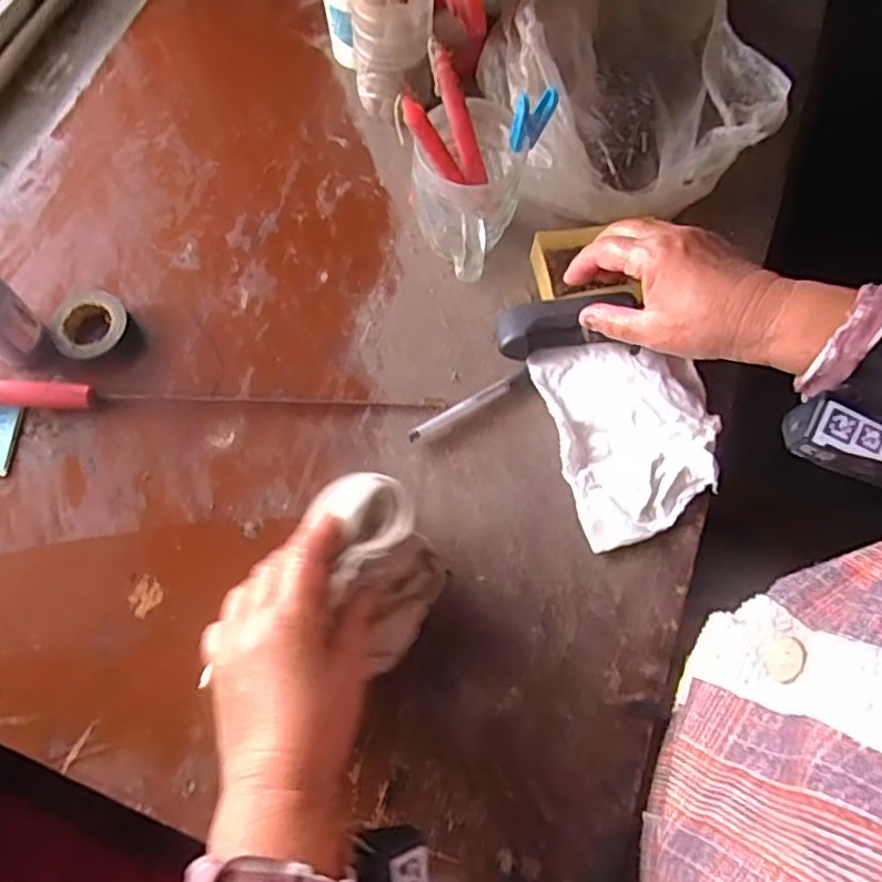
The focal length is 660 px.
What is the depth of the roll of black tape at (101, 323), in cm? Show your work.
Opposite edges: (53, 346), (134, 316)
Actual size ~ 6.5 cm
Size in the image = sqrt((134 - 53)**2 + (346 - 316)**2) = 86 px
Distance = focal length * actual size / size in the image = 660 * 6.5 / 86 = 49.9 cm
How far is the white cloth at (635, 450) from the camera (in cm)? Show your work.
Opposite edges: (600, 343), (662, 534)
Actual size ~ 14.0 cm
Size in the image = sqrt((662 - 600)**2 + (534 - 343)**2) = 201 px
Distance = focal length * actual size / size in the image = 660 * 14.0 / 201 = 46.0 cm
